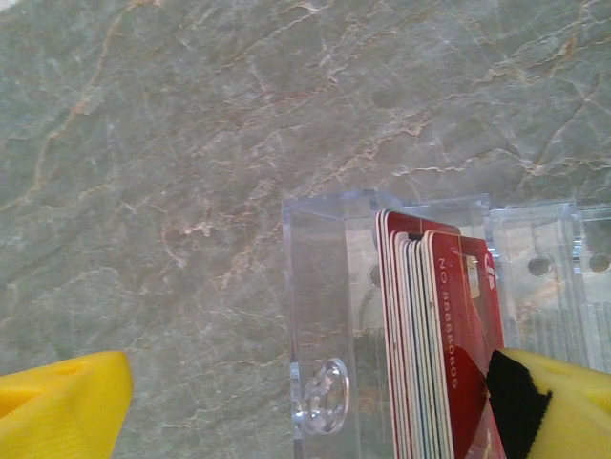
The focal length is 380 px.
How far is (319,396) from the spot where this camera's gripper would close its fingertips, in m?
0.100

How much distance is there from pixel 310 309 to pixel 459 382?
10.8cm

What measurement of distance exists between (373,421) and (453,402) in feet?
0.335

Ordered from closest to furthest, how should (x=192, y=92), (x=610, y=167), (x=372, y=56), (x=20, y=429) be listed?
(x=20, y=429), (x=610, y=167), (x=372, y=56), (x=192, y=92)

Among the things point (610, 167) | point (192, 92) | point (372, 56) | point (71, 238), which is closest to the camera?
point (610, 167)

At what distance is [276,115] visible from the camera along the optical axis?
20.9cm

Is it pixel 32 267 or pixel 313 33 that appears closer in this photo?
pixel 313 33

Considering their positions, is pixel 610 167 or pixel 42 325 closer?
pixel 610 167

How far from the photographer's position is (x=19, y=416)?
0.063m

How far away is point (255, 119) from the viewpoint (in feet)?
0.701

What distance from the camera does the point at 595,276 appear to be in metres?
0.146

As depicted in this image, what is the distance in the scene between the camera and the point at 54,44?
292 mm

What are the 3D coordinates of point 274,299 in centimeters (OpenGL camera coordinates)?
(-1.4, -3.6, -19.7)

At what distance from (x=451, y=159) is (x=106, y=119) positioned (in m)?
0.228

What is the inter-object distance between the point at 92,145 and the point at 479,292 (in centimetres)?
26.5

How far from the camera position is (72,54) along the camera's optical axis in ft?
0.927

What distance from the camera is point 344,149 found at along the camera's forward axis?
192 millimetres

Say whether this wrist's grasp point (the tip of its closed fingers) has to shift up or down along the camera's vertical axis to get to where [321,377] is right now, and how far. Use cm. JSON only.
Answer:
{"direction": "down", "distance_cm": 3.7}

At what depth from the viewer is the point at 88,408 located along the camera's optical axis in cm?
7.8

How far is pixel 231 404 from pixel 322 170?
133mm

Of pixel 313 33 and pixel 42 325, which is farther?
pixel 42 325

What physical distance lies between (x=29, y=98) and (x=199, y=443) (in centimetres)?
28.9

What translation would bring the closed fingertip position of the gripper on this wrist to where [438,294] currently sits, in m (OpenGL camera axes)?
(0.031, 0.020, 0.007)

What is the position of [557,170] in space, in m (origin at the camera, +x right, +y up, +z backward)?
(0.107, 0.025, -0.155)

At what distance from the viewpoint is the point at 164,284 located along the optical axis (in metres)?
0.225

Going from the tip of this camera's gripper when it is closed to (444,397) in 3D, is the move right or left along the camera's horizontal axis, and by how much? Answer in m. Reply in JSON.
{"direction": "right", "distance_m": 0.030}

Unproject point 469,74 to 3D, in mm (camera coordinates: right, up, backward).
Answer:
(78, 72, -172)
